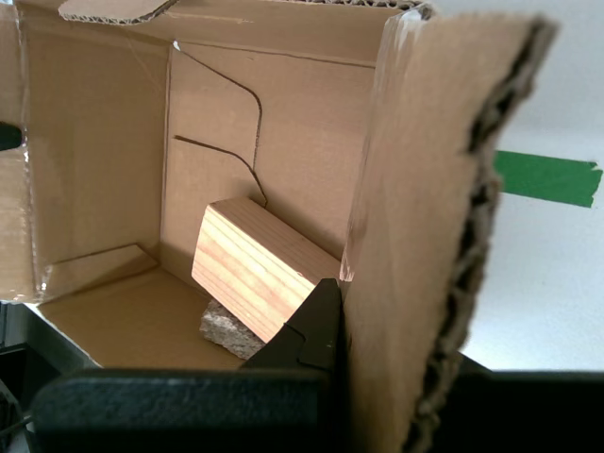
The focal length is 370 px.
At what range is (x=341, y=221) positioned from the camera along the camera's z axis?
0.225 metres

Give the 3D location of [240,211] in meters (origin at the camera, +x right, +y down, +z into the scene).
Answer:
(-0.042, -0.010, 0.233)

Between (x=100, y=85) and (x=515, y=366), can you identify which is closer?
(x=515, y=366)

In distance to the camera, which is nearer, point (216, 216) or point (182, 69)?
point (216, 216)

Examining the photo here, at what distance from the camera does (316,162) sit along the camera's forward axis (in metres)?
0.225

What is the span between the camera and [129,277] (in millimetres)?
311

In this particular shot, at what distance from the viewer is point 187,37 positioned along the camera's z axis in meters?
0.244

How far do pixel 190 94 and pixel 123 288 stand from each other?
0.536 feet

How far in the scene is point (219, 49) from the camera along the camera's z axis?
0.248 meters

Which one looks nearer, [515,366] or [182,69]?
[515,366]

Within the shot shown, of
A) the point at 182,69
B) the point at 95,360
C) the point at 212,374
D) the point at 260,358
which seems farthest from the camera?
the point at 182,69

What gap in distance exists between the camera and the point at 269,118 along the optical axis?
23.7cm

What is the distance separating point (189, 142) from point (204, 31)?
86 mm

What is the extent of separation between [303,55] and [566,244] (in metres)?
0.169

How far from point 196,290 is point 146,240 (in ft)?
0.200

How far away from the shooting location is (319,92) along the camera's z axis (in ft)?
0.704

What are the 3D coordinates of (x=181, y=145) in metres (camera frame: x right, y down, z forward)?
(-0.098, -0.064, 0.287)

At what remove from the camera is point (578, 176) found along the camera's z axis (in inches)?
6.40

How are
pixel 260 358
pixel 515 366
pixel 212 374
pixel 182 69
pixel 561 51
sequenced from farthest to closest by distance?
pixel 182 69 > pixel 515 366 > pixel 561 51 > pixel 260 358 > pixel 212 374

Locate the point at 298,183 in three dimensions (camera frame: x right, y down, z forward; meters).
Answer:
(-0.005, -0.028, 0.235)

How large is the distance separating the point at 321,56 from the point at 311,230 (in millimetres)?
103

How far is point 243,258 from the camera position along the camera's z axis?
8.55 inches

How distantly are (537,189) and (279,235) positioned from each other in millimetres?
138
